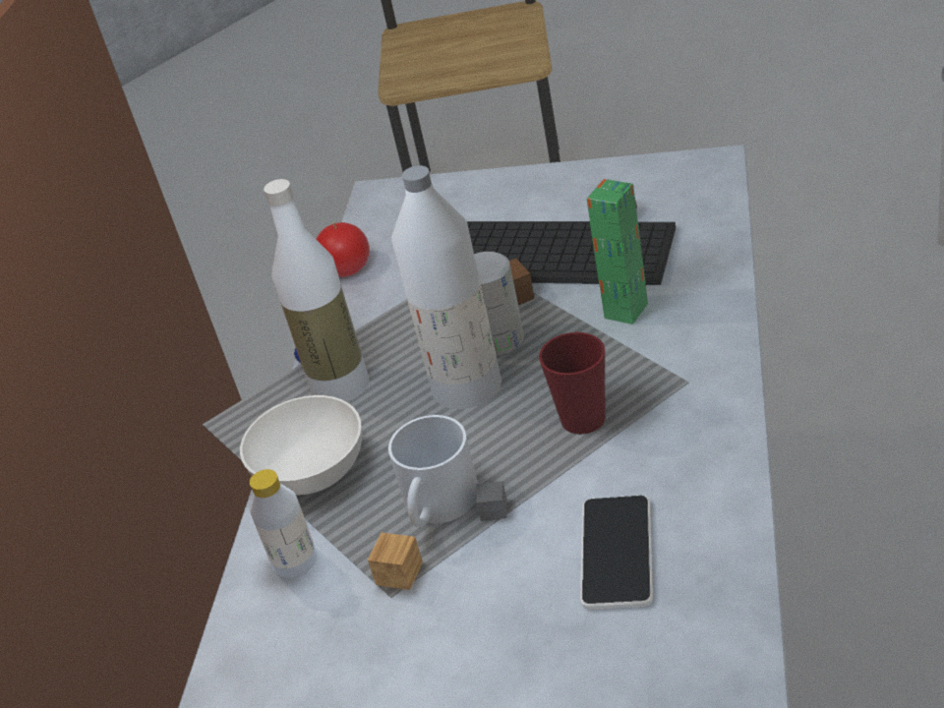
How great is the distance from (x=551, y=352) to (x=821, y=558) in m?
1.21

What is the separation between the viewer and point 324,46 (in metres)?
4.69

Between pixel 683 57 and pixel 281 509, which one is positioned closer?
pixel 281 509

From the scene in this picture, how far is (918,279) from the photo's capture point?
10.210 feet

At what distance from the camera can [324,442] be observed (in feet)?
5.29

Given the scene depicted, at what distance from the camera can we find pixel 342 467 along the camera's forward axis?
151.6 centimetres

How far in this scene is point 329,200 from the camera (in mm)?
3872

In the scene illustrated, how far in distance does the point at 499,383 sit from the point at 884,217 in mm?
1991

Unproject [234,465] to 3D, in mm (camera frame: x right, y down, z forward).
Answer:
(-426, 200, 2393)

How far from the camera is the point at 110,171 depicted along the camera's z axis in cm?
199.3

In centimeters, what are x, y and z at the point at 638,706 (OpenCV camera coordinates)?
(15.6, 33.1, 125.1)

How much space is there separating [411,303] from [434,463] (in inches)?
7.38

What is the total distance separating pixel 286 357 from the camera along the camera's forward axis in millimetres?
3321

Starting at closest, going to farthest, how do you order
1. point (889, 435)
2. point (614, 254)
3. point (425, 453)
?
point (425, 453) < point (614, 254) < point (889, 435)

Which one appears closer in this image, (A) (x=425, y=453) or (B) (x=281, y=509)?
(B) (x=281, y=509)

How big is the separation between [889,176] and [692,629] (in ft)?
7.97

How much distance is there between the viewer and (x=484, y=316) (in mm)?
1574
